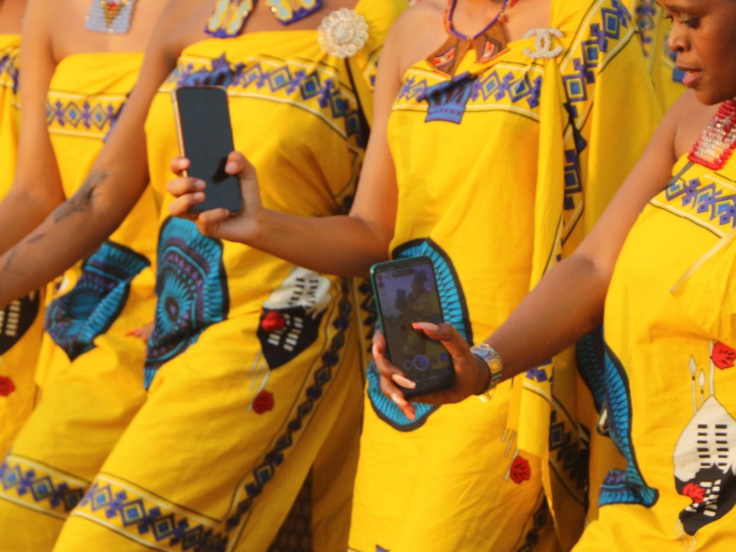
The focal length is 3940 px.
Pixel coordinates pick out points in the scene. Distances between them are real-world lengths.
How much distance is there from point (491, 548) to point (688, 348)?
97cm

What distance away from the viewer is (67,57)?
941 cm

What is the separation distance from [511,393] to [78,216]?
160 cm

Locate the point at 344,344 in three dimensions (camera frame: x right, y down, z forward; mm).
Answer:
(-52, 149, 8647)

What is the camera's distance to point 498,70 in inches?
303

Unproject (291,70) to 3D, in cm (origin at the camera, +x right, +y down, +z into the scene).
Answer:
(-16, -44, 847)

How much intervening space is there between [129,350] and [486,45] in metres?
1.48

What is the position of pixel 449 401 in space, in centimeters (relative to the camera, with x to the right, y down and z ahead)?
(14, 22, 677)

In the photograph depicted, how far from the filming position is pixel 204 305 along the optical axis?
8.46 meters

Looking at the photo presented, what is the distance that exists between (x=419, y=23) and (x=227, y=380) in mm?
850

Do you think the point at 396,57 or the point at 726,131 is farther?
the point at 396,57

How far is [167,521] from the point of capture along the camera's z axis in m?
8.22

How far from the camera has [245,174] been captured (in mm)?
7799

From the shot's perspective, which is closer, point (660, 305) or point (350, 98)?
point (660, 305)

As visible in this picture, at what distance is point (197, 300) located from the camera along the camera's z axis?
8.49 metres

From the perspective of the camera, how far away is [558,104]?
7533 millimetres

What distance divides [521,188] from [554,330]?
0.57 metres

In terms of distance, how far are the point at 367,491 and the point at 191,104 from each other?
0.87 metres

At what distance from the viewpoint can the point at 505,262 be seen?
25.1ft

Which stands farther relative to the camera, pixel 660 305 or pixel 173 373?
pixel 173 373

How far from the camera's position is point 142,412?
8386 millimetres
